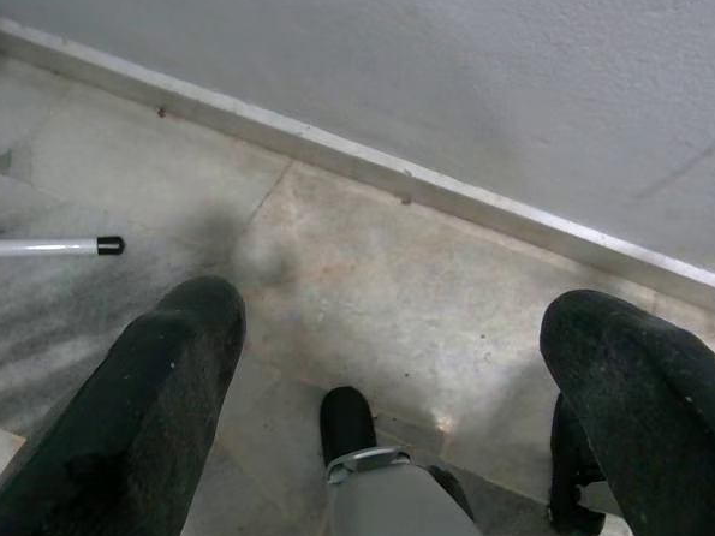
3D dist pixel (237, 269) to the thin white leg near (46, 246) = 10.1 inches
the thin white leg near (46, 246) depth (from camera) = 25.8 inches
measured depth of pixel (696, 43) = 11.7 inches
pixel (686, 19) distance from lens = 11.2 inches
camera depth of pixel (237, 269) = 27.0 inches
3D dist pixel (296, 408) to pixel (686, 19) = 22.4 inches
pixel (307, 183) distance from viewpoint = 27.7 inches
pixel (380, 124)–pixel (307, 183) distance = 7.6 inches
